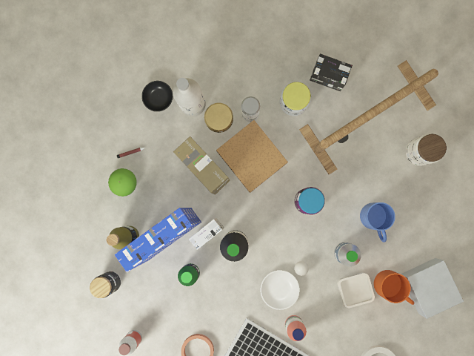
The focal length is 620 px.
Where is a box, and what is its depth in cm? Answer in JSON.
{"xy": [201, 165], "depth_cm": 161.0}
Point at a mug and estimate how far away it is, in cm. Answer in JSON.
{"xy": [378, 218], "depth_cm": 181.1}
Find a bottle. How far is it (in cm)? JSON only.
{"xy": [129, 343], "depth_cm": 168.7}
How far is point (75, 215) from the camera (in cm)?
183.0
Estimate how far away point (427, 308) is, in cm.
171.7
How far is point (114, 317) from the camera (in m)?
1.81
